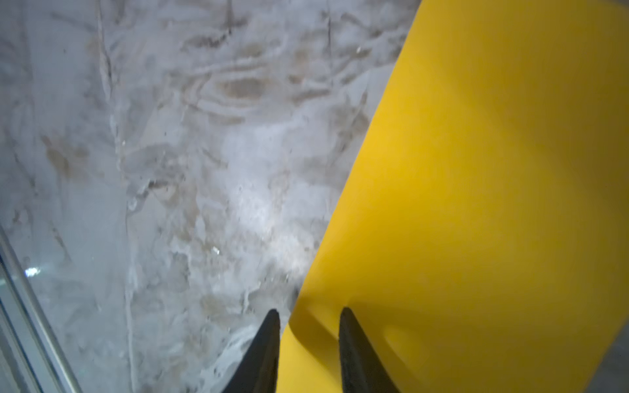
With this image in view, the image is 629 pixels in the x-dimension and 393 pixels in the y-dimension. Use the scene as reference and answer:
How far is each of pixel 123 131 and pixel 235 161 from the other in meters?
0.085

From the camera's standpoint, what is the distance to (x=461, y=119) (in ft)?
0.252

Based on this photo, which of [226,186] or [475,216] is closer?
[475,216]

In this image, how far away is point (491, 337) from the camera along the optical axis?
0.075 m

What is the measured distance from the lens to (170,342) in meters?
0.132

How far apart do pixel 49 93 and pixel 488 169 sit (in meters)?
0.270

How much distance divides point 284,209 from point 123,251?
0.117m

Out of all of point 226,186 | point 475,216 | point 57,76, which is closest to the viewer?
point 475,216

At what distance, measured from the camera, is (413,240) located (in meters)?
0.083

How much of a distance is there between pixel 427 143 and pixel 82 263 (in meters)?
0.227

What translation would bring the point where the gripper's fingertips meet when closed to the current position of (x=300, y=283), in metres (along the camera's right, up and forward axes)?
(-0.004, 0.012, 0.009)

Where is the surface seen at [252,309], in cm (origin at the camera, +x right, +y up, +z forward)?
(-3.0, -5.5, 11.3)

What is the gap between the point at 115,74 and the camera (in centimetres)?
13.6

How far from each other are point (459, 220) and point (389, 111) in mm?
45

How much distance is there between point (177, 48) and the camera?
12.0 centimetres

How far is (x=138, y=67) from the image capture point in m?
0.130

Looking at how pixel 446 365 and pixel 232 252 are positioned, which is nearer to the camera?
pixel 446 365

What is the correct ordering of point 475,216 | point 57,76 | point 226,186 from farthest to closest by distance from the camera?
point 57,76 → point 226,186 → point 475,216

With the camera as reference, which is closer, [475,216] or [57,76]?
[475,216]

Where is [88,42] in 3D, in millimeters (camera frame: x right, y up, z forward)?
(-144, 93, 143)

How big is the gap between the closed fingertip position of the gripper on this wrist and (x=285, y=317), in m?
0.018

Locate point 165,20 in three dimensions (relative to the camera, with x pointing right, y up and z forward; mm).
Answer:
(-80, 91, 122)

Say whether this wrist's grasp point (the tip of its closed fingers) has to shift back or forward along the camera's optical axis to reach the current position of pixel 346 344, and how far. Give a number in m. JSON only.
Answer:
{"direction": "back", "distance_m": 0.018}

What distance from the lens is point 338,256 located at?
94 millimetres

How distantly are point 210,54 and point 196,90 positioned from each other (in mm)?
19

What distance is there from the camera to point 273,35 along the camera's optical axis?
0.102 m

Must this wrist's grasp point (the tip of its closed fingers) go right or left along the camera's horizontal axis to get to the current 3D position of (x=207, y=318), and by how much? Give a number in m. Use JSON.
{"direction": "left", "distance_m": 0.056}
